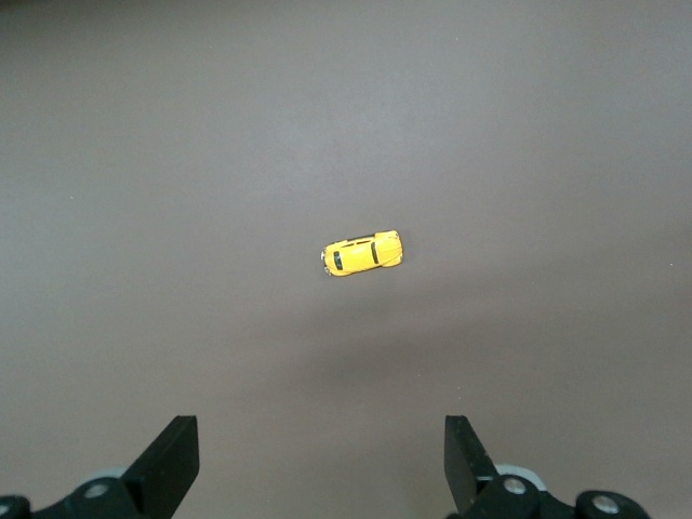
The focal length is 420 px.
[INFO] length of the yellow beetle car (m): 0.11
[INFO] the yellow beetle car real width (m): 0.04
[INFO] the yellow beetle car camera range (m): 0.55
